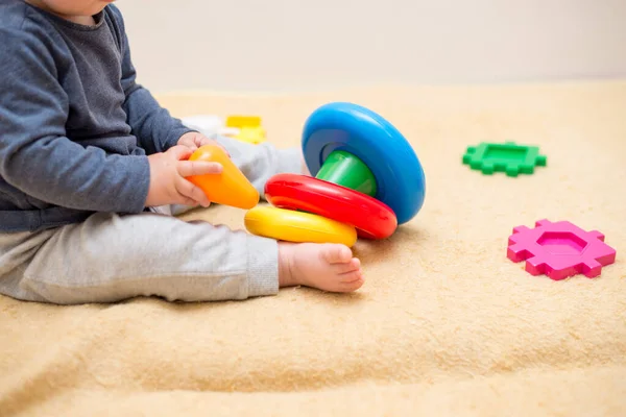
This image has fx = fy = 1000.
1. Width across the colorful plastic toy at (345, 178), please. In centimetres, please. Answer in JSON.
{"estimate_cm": 15.5}
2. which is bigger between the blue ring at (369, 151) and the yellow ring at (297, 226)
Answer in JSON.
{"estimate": "blue ring"}
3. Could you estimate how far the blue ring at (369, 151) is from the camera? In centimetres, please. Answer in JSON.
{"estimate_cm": 111.8}
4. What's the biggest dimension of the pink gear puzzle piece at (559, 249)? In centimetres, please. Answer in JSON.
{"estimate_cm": 12.0}
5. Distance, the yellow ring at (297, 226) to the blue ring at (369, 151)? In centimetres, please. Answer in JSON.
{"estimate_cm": 12.4}
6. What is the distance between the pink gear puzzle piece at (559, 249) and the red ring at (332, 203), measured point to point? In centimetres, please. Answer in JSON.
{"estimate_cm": 27.1}
